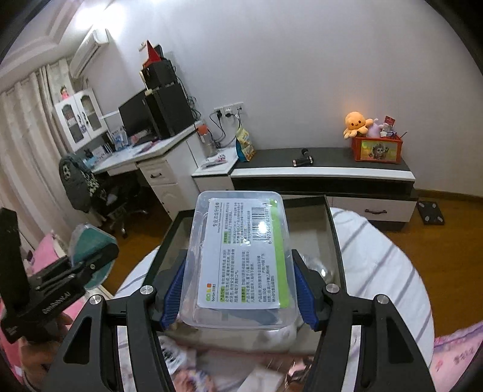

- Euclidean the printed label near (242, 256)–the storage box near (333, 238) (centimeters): 18.8
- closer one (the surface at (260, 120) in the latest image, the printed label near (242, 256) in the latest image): printed label near (242, 256) in the latest image
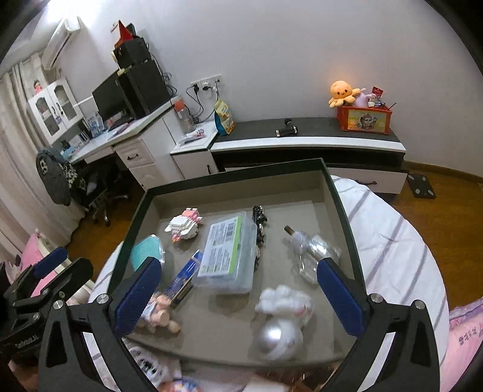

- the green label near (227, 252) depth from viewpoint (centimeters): 18.6
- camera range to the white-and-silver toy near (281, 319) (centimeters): 13.0
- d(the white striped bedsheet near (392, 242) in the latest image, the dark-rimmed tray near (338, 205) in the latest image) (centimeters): 10.0
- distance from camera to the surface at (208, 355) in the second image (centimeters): 15.3
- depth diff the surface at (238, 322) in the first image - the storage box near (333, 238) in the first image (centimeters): -15.1
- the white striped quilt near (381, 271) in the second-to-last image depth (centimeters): 20.1
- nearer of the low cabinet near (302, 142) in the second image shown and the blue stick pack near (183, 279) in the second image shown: blue stick pack
